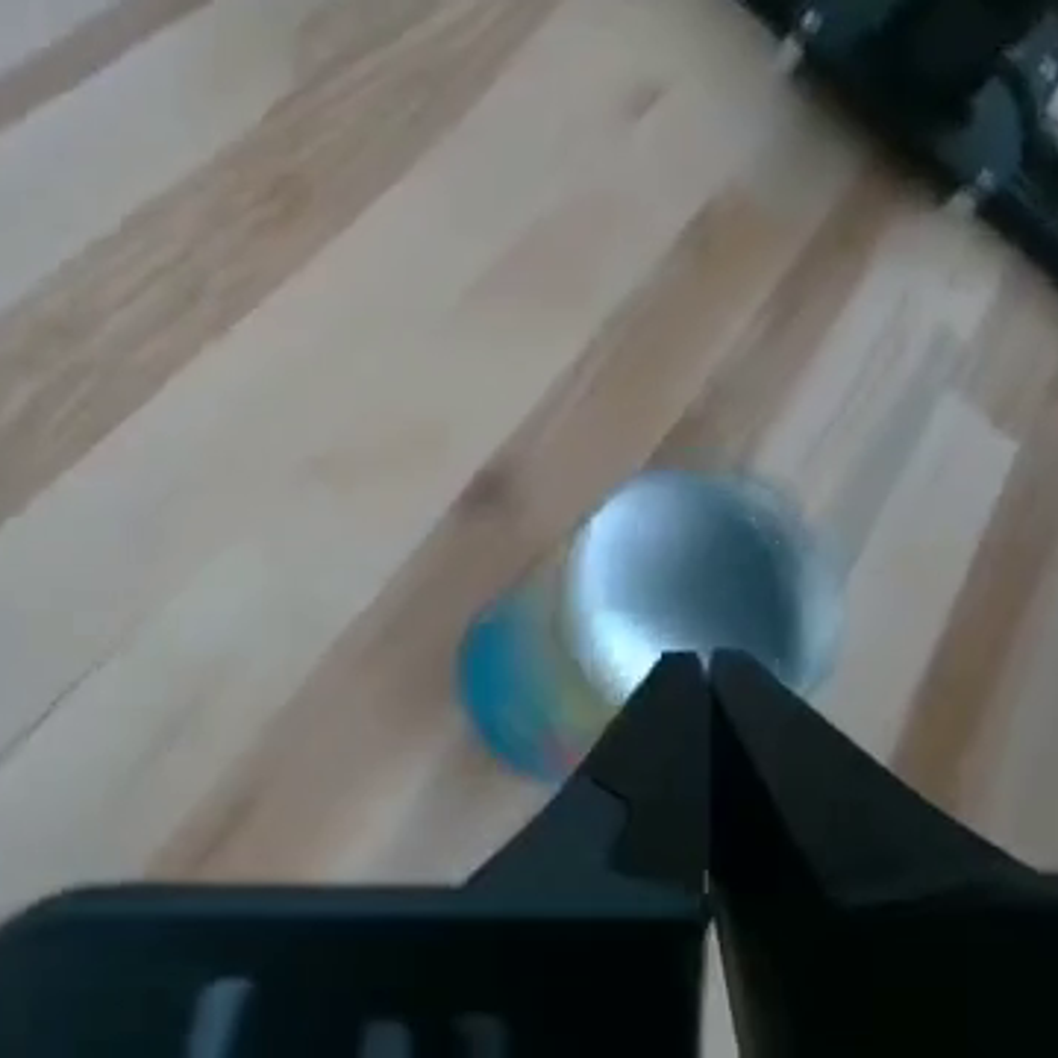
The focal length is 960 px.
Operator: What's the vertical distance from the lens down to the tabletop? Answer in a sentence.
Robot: The lens's height over the tabletop is 28 centimetres.
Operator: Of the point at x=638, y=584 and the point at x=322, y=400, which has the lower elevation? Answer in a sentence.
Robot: Of the point at x=638, y=584 and the point at x=322, y=400, the point at x=322, y=400 is lower.
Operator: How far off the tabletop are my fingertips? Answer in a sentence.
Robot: The fingertips are 19 centimetres off the tabletop.
